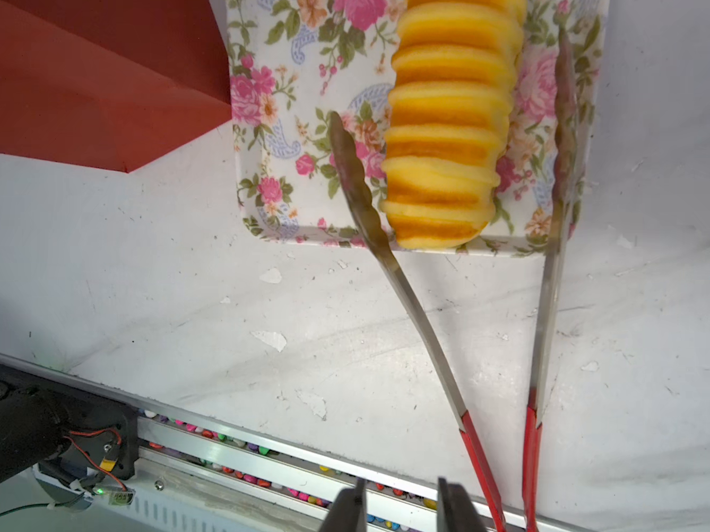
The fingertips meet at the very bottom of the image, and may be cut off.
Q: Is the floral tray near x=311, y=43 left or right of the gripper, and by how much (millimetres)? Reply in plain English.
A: The left-right offset of the floral tray near x=311, y=43 with respect to the end effector is 57 millimetres to the left.
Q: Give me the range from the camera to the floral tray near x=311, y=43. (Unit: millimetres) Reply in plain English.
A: Along the camera's viewing axis, the floral tray near x=311, y=43 is 224 millimetres out.
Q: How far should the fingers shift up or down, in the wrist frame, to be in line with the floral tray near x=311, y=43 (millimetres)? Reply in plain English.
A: Measured in the wrist cam image, the floral tray near x=311, y=43's vertical distance from the end effector's aim line is 124 millimetres up.
